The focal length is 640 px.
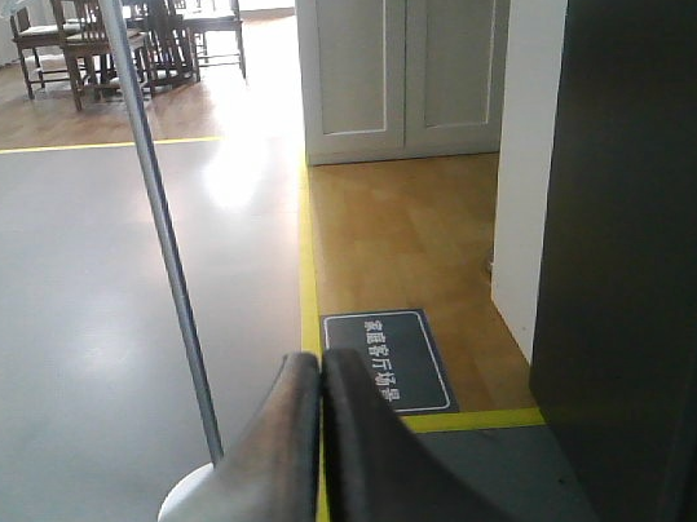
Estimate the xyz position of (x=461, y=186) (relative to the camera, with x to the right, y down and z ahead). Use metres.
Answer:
(0.461, -0.306, 2.653)

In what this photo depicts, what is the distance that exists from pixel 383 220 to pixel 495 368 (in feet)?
3.063

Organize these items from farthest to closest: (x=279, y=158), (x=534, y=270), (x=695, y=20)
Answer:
1. (x=279, y=158)
2. (x=534, y=270)
3. (x=695, y=20)

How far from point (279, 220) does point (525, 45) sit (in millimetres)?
1252

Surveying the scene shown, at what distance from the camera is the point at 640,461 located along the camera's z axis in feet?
3.283

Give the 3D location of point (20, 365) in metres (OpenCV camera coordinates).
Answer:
(-0.897, 0.284, 1.726)

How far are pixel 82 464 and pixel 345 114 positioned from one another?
77.04 inches

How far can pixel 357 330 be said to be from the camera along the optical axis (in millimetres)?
1779

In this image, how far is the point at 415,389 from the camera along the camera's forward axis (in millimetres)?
1549

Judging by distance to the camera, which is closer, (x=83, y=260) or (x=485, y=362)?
(x=485, y=362)

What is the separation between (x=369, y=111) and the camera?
290.2 centimetres

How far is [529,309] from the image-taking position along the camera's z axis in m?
1.573

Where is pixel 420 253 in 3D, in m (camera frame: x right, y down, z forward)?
(0.240, -0.023, 2.145)

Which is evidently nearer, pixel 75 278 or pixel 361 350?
pixel 361 350

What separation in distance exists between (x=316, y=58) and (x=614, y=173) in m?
2.011

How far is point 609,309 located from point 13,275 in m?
1.936

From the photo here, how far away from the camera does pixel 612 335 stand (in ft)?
3.452

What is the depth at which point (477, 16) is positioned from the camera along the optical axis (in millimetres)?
2746

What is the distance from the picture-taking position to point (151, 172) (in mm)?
861

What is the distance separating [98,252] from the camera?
7.521 feet

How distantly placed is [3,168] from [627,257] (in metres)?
3.140

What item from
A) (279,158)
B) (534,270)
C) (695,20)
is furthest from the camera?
(279,158)

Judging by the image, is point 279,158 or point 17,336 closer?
point 17,336
